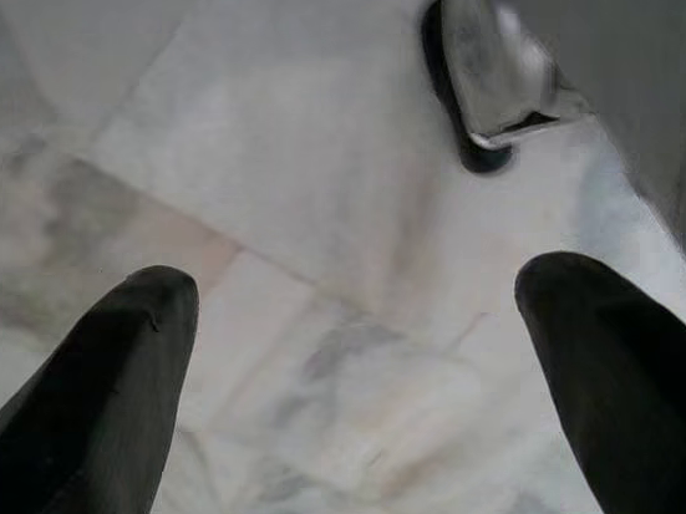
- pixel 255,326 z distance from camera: 658 mm
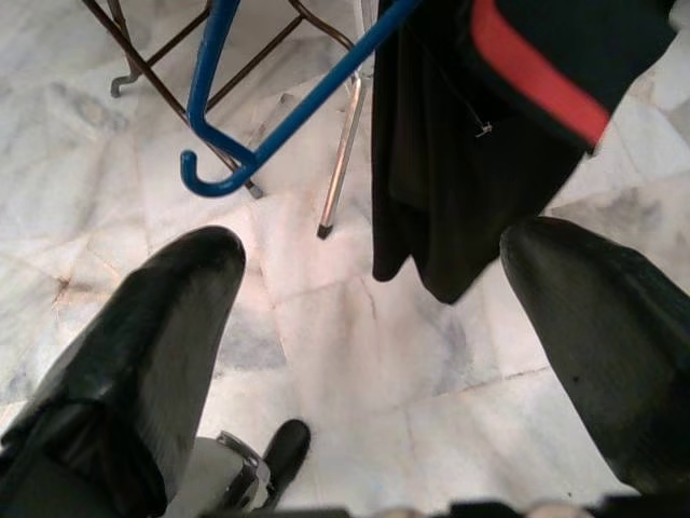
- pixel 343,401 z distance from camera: 742 mm
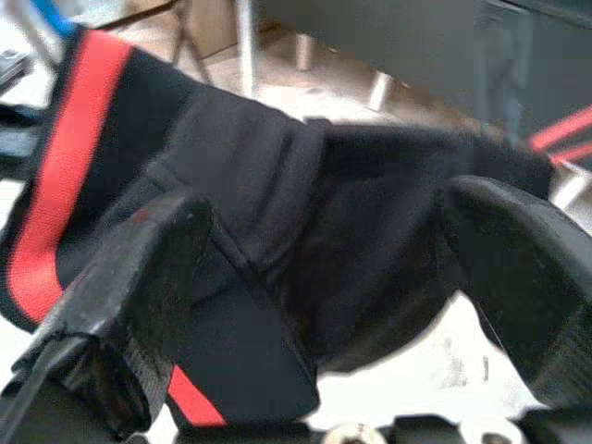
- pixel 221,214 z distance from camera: 112 mm
